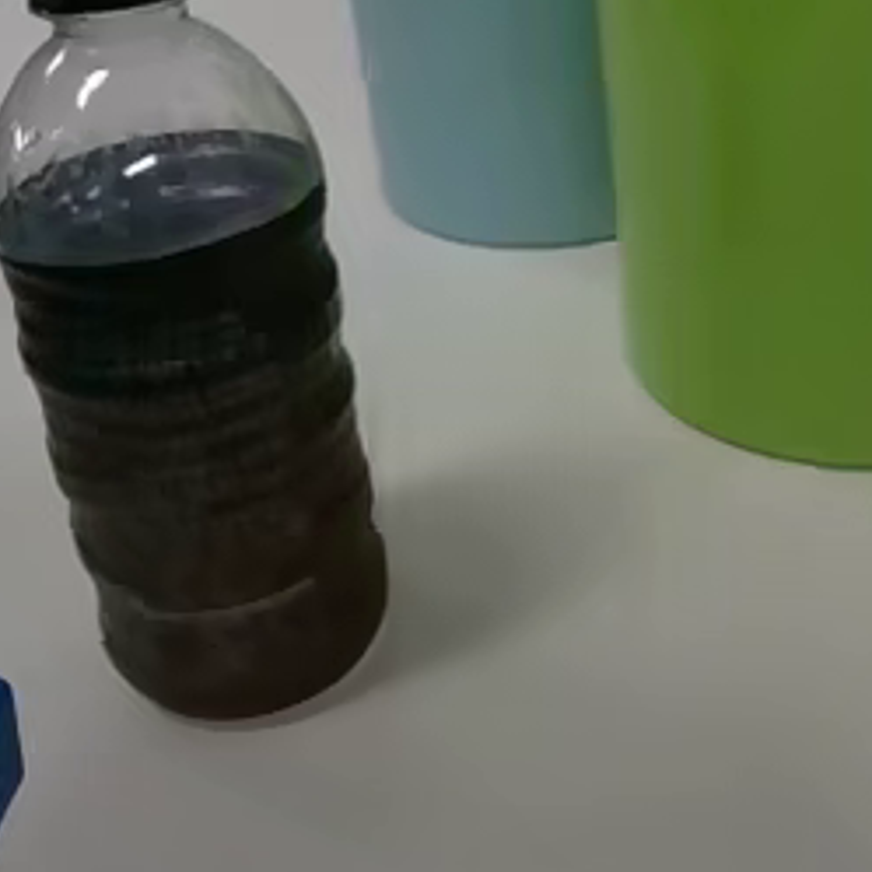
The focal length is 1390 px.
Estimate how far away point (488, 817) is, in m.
0.288
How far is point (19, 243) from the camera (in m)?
0.263
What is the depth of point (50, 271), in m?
0.261
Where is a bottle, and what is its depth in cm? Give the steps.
Location: (159, 229)
Endpoints: (19, 335), (326, 248)
Size in the image = sqrt((326 - 19)^2 + (335 - 248)^2) = 319 px
True size ≈ 6.4 cm
Distance from the camera = focal length * true size / size in the image = 1390 * 6.4 / 319 = 27.9 cm
